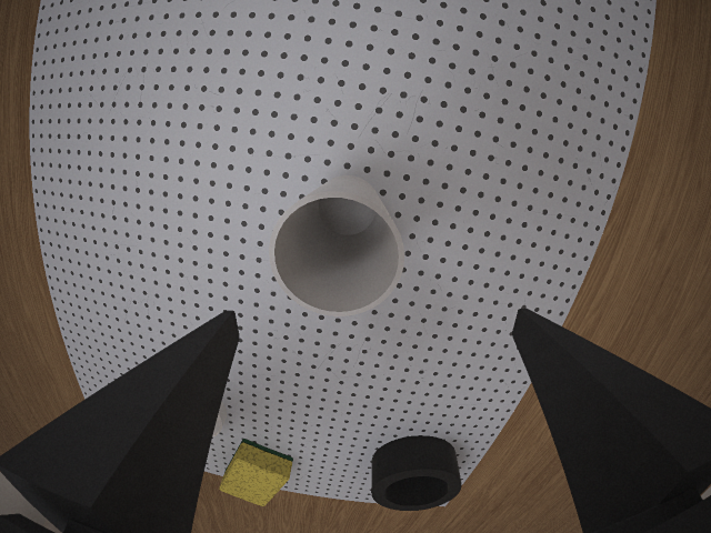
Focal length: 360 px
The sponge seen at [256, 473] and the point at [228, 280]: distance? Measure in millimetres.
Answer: 251 millimetres
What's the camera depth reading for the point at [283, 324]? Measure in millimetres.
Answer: 318 millimetres
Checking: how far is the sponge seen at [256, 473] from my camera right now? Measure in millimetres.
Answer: 376 millimetres
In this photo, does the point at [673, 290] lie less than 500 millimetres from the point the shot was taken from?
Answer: No
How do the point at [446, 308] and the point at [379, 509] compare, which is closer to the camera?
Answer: The point at [446, 308]
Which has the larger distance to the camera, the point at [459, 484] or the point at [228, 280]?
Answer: The point at [459, 484]
